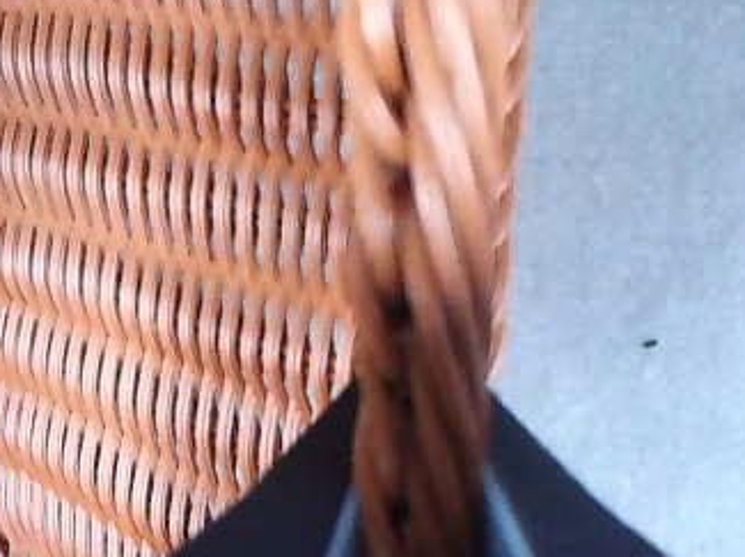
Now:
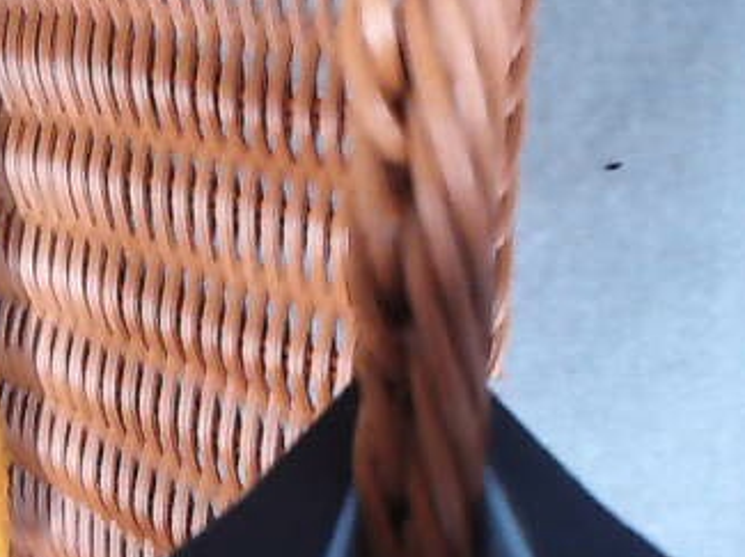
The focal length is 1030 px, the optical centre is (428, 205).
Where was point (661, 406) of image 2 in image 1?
out of view
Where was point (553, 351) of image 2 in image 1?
hidden
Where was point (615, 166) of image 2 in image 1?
[651, 344]
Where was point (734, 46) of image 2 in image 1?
out of view
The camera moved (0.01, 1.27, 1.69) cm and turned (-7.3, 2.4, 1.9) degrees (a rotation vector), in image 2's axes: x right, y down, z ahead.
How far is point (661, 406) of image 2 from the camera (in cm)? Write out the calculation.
Same point in image 1: out of view, so can't triangulate
Depth by eye ~ 34.1 cm
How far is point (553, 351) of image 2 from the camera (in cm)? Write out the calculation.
Same point in image 1: hidden, so can't triangulate
Depth by eye ~ 34.2 cm
